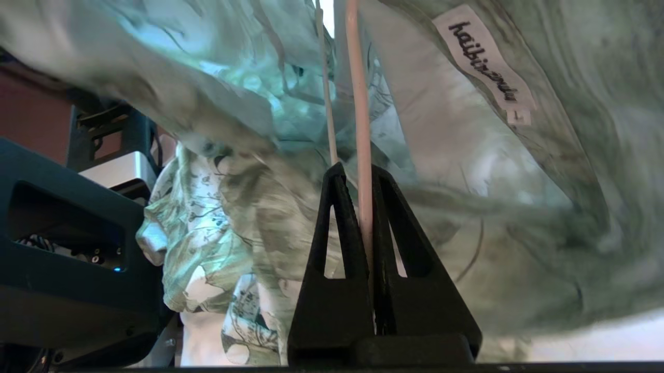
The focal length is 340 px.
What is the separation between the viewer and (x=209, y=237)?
1.179 ft

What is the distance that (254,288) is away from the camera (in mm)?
304

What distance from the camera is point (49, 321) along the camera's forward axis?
340 millimetres

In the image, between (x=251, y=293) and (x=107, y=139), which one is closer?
(x=251, y=293)

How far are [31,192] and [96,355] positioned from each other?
0.693ft

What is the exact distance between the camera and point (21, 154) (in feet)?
1.037

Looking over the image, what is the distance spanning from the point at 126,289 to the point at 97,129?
331 millimetres

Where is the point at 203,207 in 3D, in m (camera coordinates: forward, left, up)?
(0.390, 0.153, -0.023)

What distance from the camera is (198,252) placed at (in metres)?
0.361

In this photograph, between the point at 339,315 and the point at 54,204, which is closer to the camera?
the point at 339,315

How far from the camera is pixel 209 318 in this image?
1.195 ft

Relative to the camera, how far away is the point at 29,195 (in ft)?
1.069

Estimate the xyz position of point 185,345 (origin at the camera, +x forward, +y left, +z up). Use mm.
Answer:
(384, 171, -183)

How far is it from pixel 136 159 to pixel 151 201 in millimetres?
93

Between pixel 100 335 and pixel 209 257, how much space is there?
200mm

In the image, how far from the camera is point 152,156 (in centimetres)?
54.1

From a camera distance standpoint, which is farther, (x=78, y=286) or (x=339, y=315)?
(x=78, y=286)
